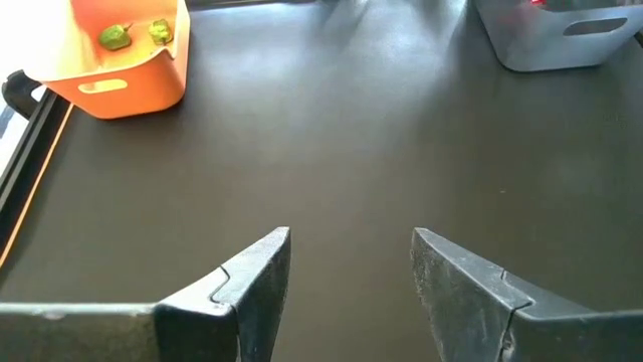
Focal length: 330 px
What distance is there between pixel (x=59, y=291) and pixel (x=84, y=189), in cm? Estimated: 10.7 cm.
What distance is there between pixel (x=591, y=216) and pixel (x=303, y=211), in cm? Estimated: 26.2 cm.
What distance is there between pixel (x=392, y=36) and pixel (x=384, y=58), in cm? Estimated: 4.3 cm.
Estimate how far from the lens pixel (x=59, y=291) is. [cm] About 29.5 cm from the camera.
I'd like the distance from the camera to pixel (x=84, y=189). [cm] Close to 34.6 cm.
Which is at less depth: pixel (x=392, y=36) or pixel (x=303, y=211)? It looks like pixel (x=303, y=211) is nearer.
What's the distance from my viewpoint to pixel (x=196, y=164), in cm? I'd say 35.1 cm.
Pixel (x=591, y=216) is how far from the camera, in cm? I'd say 29.1 cm.
